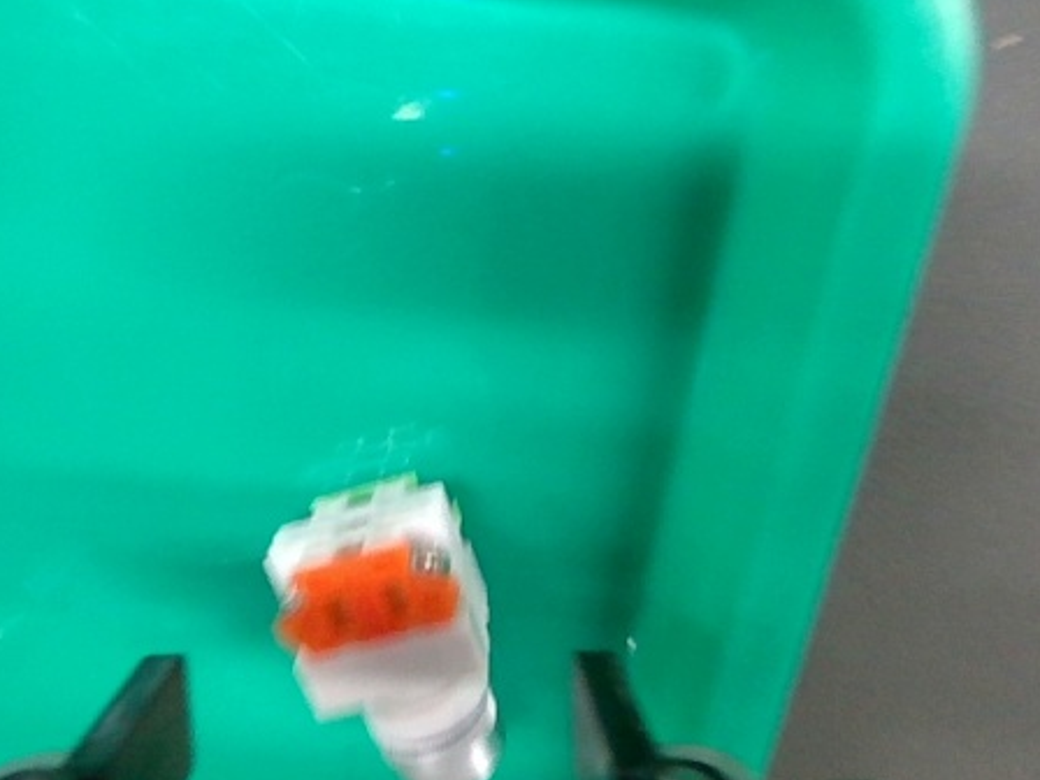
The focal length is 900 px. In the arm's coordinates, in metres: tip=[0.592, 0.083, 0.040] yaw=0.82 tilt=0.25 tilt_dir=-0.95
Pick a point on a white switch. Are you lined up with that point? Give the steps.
White switch: at (381, 625)
Spot straight below the gripper: (390, 680)
Error right in the picture ≈ 0.000 m
Error up in the picture ≈ 0.013 m
Picture right, in the arm's axes = (cos(yaw), sin(yaw)) = (cos(0.82), sin(0.82)) = (0.682, 0.731)
Picture up, in the arm's axes = (-sin(yaw), cos(yaw)) = (-0.731, 0.682)
Move = error right * picture right + error up * picture up = 0.000 * (0.682, 0.731) + 0.013 * (-0.731, 0.682) = (-0.010, 0.009) m
Goal = tip + move = (0.592, 0.083) + (-0.010, 0.009) = (0.582, 0.092) m
Length of the move = sqrt((-0.010)^2 + 0.009^2) = 0.013 m
Lined up (within 0.02 m)? 0.013 < 0.02, so yes
